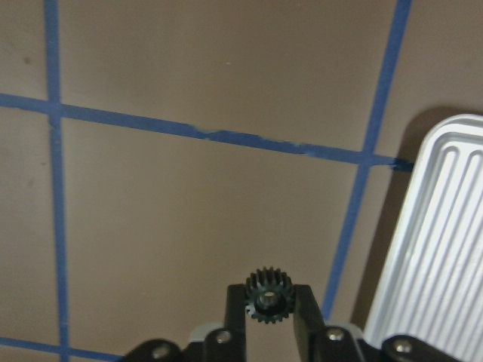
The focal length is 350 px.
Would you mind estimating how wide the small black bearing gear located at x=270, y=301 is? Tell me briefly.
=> About 2.0 cm.
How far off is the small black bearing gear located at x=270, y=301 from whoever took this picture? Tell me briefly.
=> Approximately 14.7 cm.
